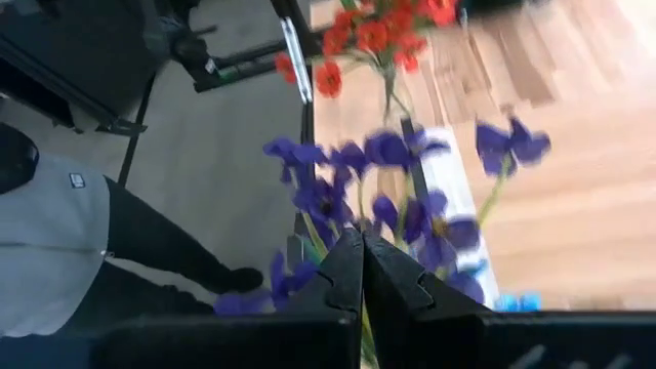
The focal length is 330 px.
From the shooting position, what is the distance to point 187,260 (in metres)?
1.014

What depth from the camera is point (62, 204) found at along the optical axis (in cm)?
63.4

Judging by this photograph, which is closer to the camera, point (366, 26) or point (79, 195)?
point (366, 26)

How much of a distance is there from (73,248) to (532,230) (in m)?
0.784

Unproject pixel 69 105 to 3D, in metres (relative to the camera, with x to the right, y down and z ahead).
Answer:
(-1.784, -0.531, 2.203)

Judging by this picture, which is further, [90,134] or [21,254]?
[90,134]

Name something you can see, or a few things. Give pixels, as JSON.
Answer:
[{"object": "heads", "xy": [395, 154]}]

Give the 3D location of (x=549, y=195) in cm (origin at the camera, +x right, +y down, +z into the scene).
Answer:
(21.9, 1.1, 33.4)

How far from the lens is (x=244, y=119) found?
1814 millimetres

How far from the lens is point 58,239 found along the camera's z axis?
62.2cm

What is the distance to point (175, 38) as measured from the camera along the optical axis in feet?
2.060

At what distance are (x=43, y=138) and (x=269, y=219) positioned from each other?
201.9 cm

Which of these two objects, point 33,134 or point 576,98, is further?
point 33,134

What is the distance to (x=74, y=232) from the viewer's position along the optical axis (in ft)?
2.128

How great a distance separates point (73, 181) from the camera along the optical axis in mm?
665

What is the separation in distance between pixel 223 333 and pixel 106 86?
2452 mm

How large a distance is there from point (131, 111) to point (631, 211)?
8.170ft

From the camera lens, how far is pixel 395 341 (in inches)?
2.74
